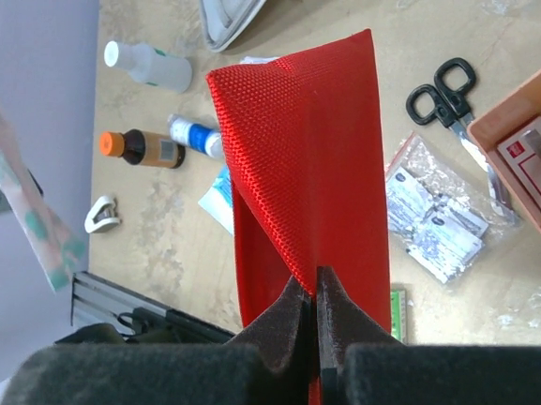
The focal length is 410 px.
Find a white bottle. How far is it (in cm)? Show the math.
Pixel: (157, 69)
Edges: (141, 82), (154, 47)
Size in the image = √((154 − 141)² + (82 − 47)²) = 37 px
Physical size ≈ 4.3 cm
Distance from the camera = focal length × physical size ÷ size in the image = 410 × 4.3 ÷ 37 = 47.6 cm
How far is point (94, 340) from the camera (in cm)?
46.0
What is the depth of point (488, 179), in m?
0.333
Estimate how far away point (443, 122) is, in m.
0.349
